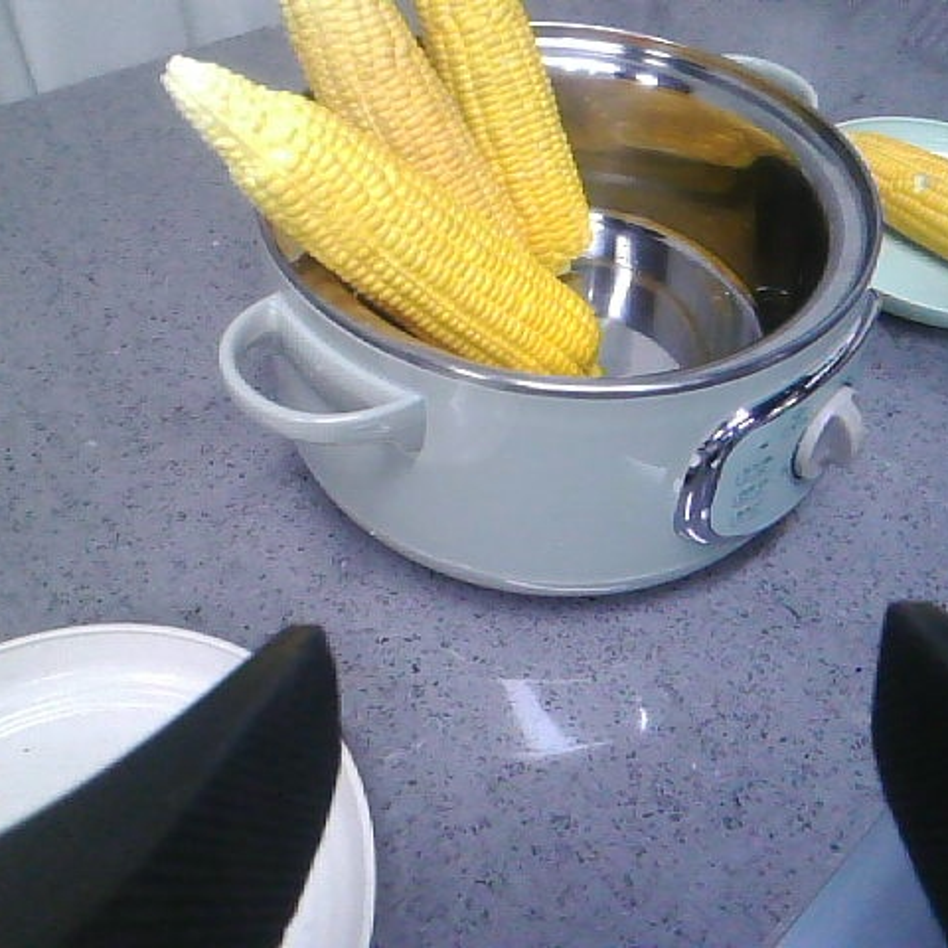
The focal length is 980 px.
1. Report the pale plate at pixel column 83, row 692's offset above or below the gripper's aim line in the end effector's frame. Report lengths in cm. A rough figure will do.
Shift 14 cm down.
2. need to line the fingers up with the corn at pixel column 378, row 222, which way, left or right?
The corn at pixel column 378, row 222? left.
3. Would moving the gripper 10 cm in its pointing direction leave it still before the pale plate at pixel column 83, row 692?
Yes
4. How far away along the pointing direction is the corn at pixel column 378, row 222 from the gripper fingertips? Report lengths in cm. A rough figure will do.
Still 23 cm.
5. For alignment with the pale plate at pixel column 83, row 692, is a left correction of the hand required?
Yes
